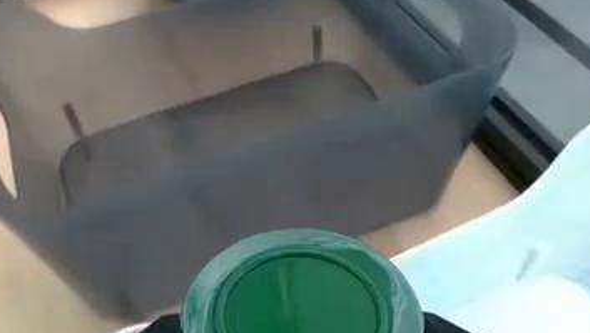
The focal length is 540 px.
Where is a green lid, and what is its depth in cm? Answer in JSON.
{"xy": [301, 313], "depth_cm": 9.6}
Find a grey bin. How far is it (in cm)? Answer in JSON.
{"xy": [268, 107], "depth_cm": 29.8}
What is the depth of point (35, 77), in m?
0.26
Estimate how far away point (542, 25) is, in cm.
167.8
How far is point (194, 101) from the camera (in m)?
0.31
